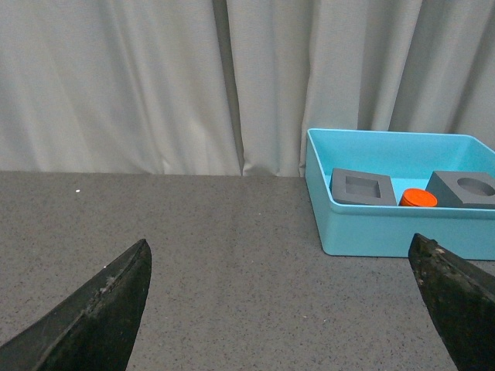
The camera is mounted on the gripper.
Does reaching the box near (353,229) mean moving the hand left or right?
right
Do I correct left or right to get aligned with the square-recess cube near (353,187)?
right
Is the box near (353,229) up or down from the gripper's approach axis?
down
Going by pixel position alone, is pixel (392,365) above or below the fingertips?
below
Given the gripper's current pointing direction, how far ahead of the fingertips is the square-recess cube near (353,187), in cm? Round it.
34 centimeters
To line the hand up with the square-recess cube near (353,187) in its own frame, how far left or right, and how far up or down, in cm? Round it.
right by 16 centimeters, down by 17 centimeters
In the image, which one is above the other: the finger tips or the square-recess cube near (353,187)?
the square-recess cube near (353,187)
